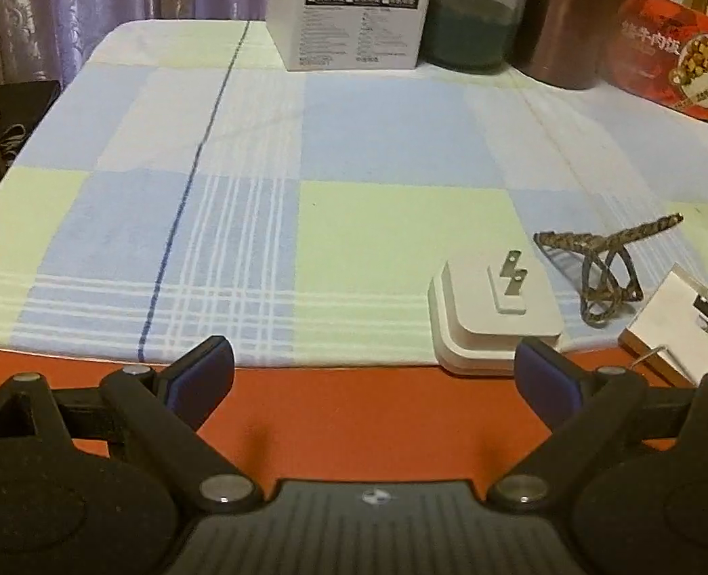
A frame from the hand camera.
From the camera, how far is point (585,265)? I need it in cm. 26.9 cm
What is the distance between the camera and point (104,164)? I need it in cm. 31.6 cm
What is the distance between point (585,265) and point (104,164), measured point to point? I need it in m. 0.319 m
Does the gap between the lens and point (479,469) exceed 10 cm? Yes
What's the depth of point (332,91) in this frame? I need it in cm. 42.1 cm
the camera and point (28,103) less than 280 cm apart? Yes
